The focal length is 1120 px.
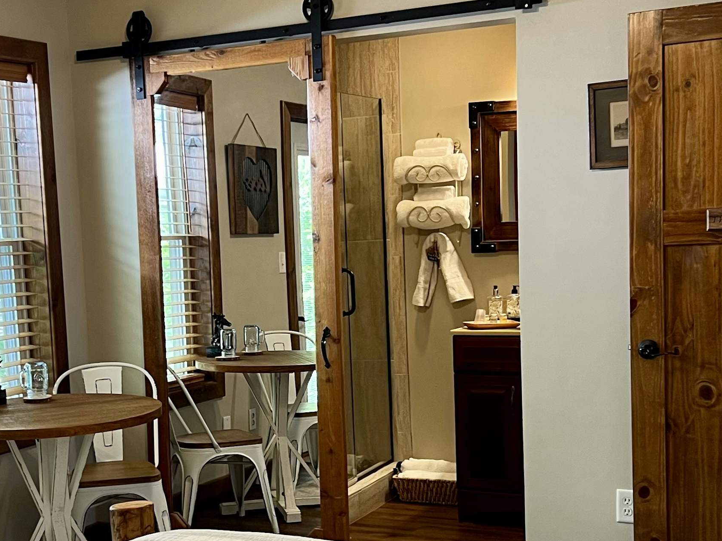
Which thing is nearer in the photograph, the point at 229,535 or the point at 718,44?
the point at 229,535

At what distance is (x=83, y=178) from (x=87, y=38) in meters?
0.61

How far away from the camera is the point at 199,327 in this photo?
4.82 meters

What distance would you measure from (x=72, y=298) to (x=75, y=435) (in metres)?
1.46

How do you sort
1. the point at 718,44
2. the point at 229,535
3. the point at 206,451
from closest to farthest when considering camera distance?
the point at 229,535, the point at 718,44, the point at 206,451

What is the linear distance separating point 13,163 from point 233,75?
99 cm

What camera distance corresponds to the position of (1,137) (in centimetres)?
458

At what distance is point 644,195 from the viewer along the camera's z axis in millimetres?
3798

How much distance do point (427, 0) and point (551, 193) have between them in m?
0.87

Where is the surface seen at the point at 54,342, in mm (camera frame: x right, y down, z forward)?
(-1315, 308, 4728)

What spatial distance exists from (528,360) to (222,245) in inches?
54.6

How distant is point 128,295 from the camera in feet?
16.0

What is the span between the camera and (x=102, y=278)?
4938mm

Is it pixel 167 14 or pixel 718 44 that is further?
pixel 167 14

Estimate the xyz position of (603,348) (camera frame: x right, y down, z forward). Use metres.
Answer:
(0.86, 0.28, 4.10)

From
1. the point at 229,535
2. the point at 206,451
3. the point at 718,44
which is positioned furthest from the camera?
the point at 206,451

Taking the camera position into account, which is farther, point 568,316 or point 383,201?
point 383,201

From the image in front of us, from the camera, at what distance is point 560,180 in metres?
4.16

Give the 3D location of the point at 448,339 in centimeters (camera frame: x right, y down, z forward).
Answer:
(43, 35, 574)

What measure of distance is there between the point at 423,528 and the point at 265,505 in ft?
2.54

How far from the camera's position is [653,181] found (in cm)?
379

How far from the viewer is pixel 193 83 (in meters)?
4.78

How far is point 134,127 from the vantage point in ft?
15.8
